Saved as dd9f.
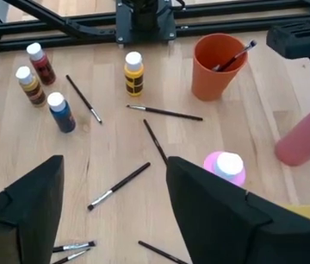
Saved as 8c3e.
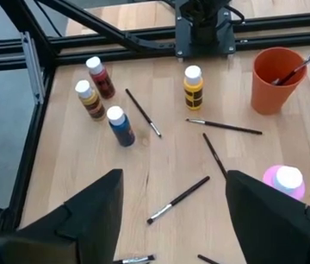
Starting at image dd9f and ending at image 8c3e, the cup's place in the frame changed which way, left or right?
right
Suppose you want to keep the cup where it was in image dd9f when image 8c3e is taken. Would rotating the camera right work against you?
no
